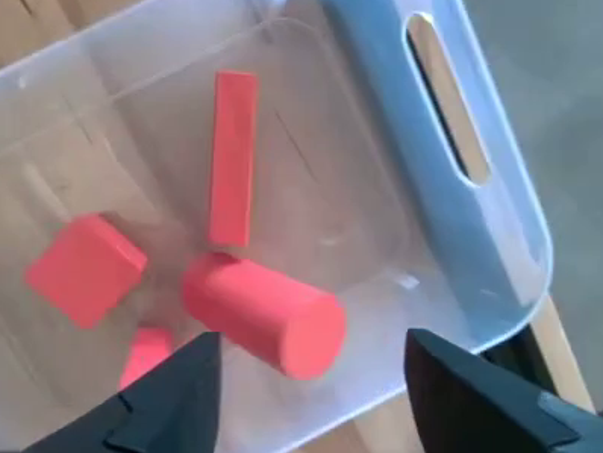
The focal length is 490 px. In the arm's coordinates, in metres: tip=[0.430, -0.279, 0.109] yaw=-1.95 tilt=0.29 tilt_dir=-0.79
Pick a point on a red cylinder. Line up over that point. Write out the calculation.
Red cylinder: at (262, 314)
Going straight down, the gripper lands at: (289, 314)
Offset right in the picture ~ -0.007 m
Offset up in the picture ~ -0.002 m
Picture right, in the arm's axes = (cos(yaw), sin(yaw)) = (cos(-1.95), sin(-1.95)) = (-0.370, -0.929)
Picture up, in the arm's axes = (-sin(yaw), cos(yaw)) = (0.929, -0.370)
Move = offset right * picture right + offset up * picture up = -0.007 * (-0.370, -0.929) + (-0.002) * (0.929, -0.370) = (0.001, 0.007) m
Goal = tip + move = (0.430, -0.279) + (0.001, 0.007) = (0.431, -0.272) m
Length of the move = sqrt(0.001**2 + 0.007**2) = 0.007 m
Lined up before moving (within 0.02 m)? 0.007 < 0.02, so yes
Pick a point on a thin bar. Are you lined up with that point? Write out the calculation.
Thin bar: at (231, 156)
Going straight down, the gripper lands at: (289, 314)
Offset right in the picture ~ -0.016 m
Offset up in the picture ~ 0.052 m
Picture right, in the arm's axes = (cos(yaw), sin(yaw)) = (cos(-1.95), sin(-1.95)) = (-0.370, -0.929)
Picture up, in the arm's axes = (-sin(yaw), cos(yaw)) = (0.929, -0.370)
Move = offset right * picture right + offset up * picture up = -0.016 * (-0.370, -0.929) + 0.052 * (0.929, -0.370) = (0.054, -0.004) m
Goal = tip + move = (0.430, -0.279) + (0.054, -0.004) = (0.484, -0.283) m
Length of the move = sqrt(0.054**2 + (-0.004)**2) = 0.054 m
Lined up (within 0.02 m)? 0.054 >= 0.02, so no
